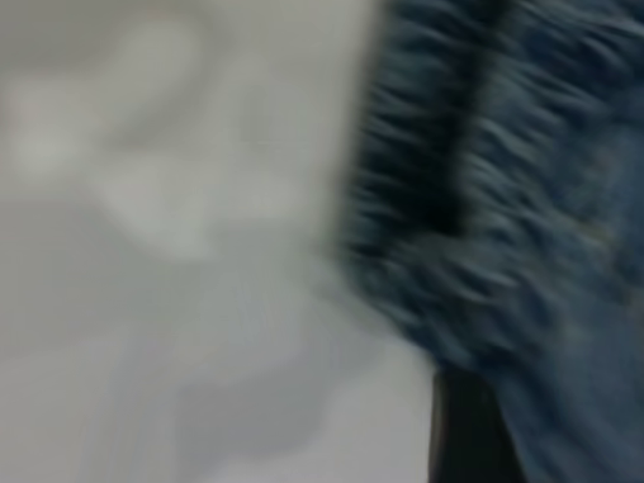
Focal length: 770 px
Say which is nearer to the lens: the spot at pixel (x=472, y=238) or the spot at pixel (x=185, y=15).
the spot at pixel (x=185, y=15)

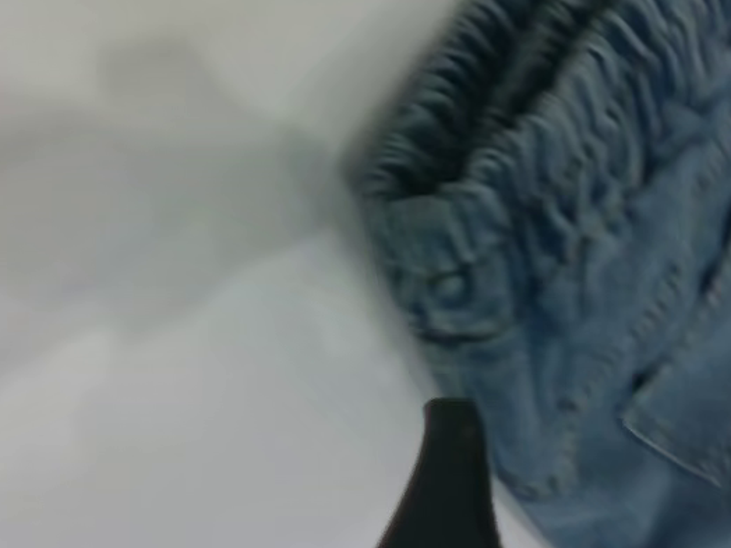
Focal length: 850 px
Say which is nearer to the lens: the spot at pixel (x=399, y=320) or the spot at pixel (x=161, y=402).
the spot at pixel (x=161, y=402)

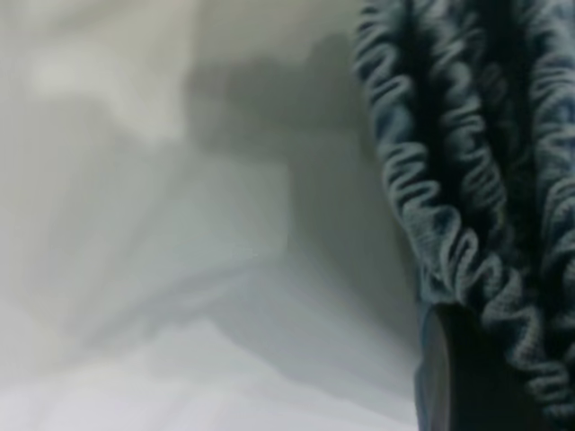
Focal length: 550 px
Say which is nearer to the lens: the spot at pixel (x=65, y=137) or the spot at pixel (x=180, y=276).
the spot at pixel (x=65, y=137)

